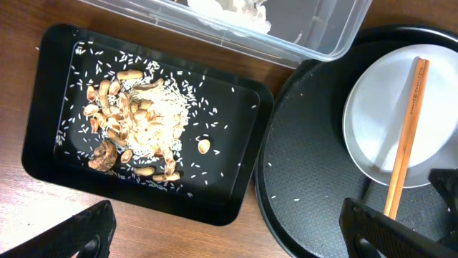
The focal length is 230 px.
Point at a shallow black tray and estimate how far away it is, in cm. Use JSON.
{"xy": [197, 201], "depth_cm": 33.0}
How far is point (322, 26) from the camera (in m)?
0.29
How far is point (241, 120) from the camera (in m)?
0.31
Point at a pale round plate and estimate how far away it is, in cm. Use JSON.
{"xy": [376, 106], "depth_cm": 31.4}
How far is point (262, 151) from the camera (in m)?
0.32
